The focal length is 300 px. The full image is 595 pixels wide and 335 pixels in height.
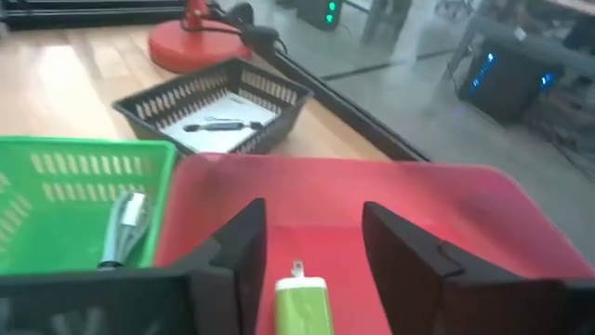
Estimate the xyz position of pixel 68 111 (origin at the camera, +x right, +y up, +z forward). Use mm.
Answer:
(-241, 57, 314)

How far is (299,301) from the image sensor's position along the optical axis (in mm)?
173

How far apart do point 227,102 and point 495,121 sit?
2691 mm

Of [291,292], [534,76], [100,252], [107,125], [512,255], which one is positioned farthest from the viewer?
[534,76]

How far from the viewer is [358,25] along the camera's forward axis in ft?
10.971

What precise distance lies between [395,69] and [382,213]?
305.6 cm

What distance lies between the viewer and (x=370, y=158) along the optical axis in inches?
13.33

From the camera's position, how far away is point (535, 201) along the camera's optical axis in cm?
170.7

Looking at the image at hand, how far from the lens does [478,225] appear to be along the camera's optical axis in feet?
0.851

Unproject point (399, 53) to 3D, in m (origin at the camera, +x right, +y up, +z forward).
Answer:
(1.070, 1.184, 3.172)

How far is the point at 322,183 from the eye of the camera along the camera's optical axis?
0.774 ft

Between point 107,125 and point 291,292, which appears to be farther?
point 107,125

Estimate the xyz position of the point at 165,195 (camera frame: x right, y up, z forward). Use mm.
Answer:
(-81, -18, 185)

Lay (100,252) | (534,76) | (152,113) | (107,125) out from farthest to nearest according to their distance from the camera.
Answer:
(534,76)
(107,125)
(152,113)
(100,252)

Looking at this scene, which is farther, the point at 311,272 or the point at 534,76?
the point at 534,76

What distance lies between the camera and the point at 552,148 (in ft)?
7.298

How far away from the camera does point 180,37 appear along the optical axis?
1.406 feet

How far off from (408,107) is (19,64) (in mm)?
2339

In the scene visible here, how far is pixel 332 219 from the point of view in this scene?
0.260 m

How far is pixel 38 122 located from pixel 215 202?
0.218 m

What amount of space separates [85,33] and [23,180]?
347 millimetres

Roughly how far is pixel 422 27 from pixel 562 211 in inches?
106.43
